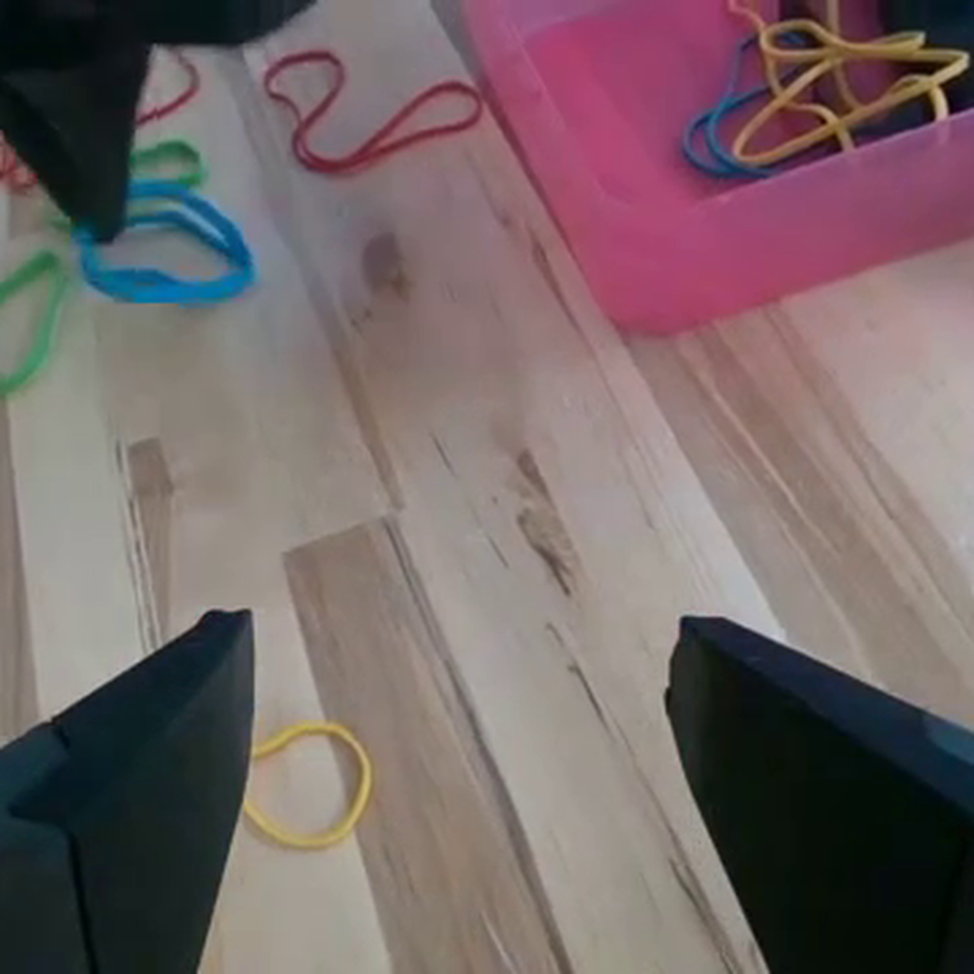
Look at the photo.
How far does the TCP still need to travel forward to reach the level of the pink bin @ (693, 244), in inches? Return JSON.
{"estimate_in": 6.5}
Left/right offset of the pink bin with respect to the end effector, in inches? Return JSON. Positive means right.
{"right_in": 3.0}
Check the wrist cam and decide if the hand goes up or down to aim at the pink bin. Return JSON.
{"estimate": "up"}
